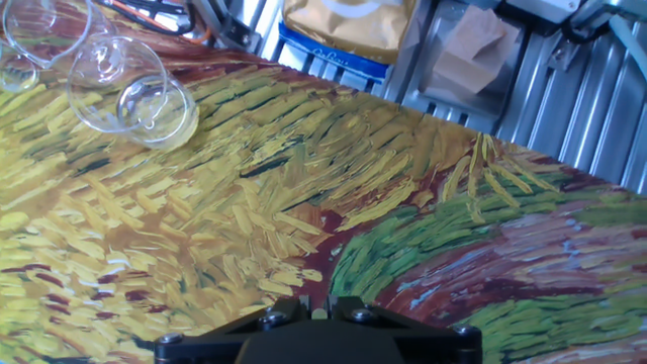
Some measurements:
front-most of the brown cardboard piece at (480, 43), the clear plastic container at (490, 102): The brown cardboard piece.
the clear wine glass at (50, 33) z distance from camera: 546 millimetres.
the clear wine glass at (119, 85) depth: 533 millimetres.
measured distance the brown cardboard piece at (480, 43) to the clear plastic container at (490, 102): 104 millimetres.
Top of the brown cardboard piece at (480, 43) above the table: 104 millimetres.
